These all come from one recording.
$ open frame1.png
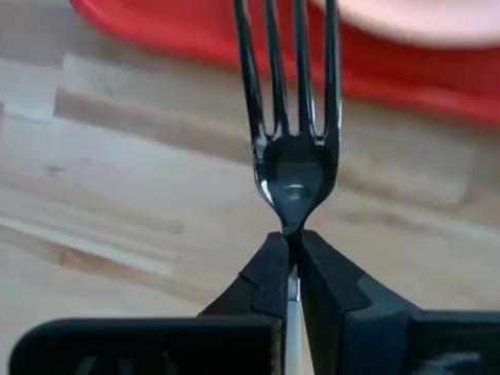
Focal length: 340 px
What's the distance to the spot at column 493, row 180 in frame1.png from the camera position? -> 19.7 centimeters
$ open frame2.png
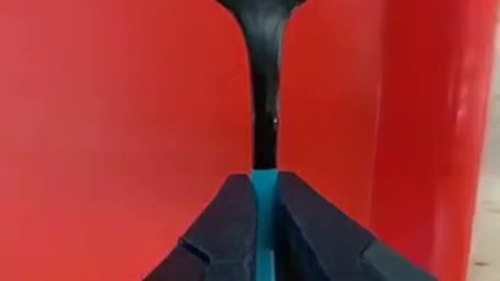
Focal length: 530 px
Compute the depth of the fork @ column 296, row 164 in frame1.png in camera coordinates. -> 10.2 centimeters
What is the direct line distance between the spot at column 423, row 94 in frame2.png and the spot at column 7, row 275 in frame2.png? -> 14.4 centimeters
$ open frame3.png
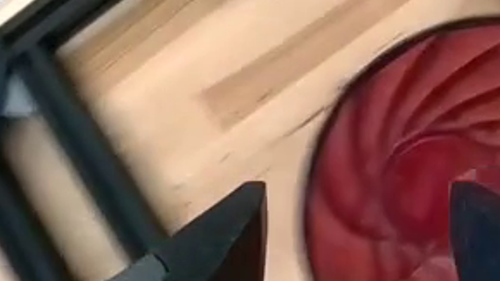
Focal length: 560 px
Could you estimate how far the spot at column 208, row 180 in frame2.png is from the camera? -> 16.4 centimeters
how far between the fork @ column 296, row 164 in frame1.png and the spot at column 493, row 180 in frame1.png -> 16.3 centimeters
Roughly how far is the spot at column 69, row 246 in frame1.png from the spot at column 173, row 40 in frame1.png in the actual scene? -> 16.4 centimeters
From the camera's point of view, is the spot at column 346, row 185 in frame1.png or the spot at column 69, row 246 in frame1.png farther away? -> the spot at column 69, row 246 in frame1.png
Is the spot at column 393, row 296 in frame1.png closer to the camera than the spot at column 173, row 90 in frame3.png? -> yes
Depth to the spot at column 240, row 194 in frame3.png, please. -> 10.1 centimeters
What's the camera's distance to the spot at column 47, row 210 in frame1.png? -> 25.2 centimeters
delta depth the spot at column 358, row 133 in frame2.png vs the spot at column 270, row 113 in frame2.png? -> 5.3 centimeters
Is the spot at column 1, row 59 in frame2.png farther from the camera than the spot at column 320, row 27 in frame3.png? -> no
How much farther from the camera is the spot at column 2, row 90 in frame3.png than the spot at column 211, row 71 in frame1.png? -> 8.2 centimeters
